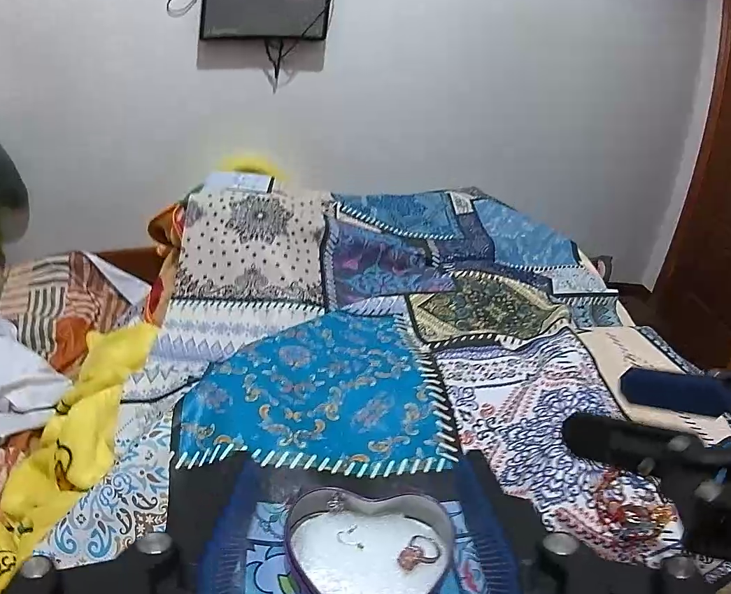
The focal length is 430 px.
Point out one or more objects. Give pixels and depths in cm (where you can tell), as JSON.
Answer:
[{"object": "ring", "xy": [417, 553]}, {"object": "quilt", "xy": [330, 377], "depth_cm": 36.9}]

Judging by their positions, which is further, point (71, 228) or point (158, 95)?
point (71, 228)

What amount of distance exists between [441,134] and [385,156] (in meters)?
0.224

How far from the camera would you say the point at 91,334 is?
59.0 centimetres

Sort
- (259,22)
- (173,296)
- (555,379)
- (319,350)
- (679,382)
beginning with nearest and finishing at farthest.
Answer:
(679,382) < (555,379) < (319,350) < (173,296) < (259,22)

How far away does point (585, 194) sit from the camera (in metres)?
1.754

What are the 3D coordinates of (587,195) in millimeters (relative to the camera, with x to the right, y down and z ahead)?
(1015, -492, 1758)

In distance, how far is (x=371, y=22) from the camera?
48.81 inches

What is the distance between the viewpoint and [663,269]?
194.6cm

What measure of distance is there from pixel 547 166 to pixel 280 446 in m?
1.725

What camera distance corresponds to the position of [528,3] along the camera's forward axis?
1.268m

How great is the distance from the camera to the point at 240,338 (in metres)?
0.536

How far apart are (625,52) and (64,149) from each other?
88.62 inches

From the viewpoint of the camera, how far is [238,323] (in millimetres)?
549

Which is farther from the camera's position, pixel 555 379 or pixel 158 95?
pixel 158 95

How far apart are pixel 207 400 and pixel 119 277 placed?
69.6 centimetres

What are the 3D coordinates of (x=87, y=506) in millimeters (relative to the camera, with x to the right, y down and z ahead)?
(-199, 142, 232)

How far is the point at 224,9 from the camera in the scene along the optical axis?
1.057 m
